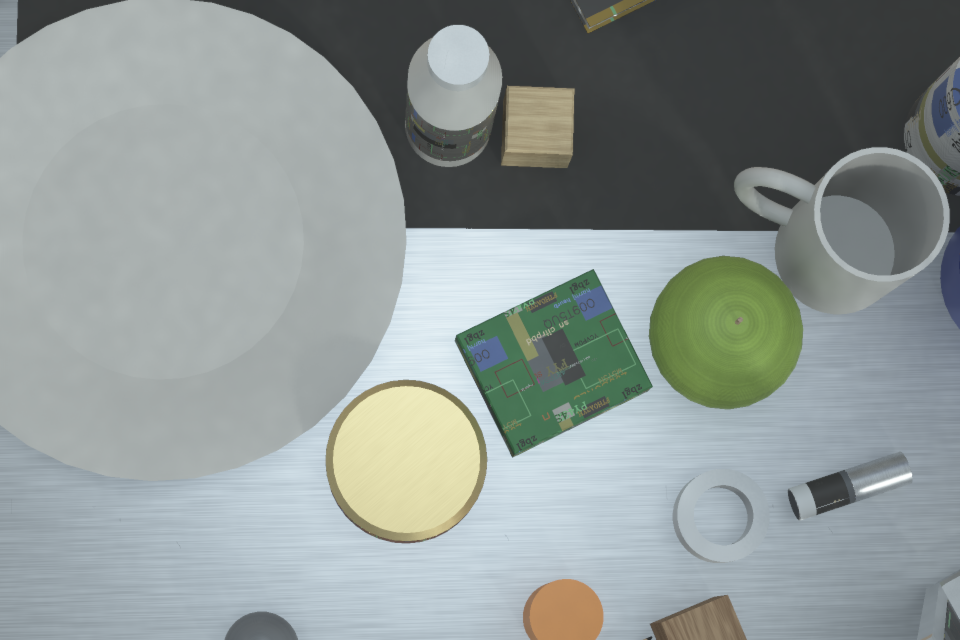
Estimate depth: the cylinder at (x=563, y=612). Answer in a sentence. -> The cylinder at (x=563, y=612) appears at a camera distance of 1.140 meters.
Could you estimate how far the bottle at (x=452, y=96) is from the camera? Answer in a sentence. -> The photo places the bottle at (x=452, y=96) at a depth of 1.103 meters.
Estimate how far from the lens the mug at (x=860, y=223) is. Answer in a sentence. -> The mug at (x=860, y=223) has a depth from the camera of 1.227 meters.
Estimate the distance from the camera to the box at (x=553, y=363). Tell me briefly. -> The box at (x=553, y=363) sits 1.186 meters from the camera.
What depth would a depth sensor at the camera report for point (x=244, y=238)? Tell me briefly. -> The camera depth at point (x=244, y=238) is 1.209 meters.
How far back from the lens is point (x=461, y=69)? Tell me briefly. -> Point (x=461, y=69) has a depth from the camera of 1.082 meters.
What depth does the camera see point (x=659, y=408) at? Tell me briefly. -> Along the camera's viewing axis, point (x=659, y=408) is 1.211 meters out.
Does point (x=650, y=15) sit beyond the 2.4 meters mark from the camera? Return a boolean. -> false
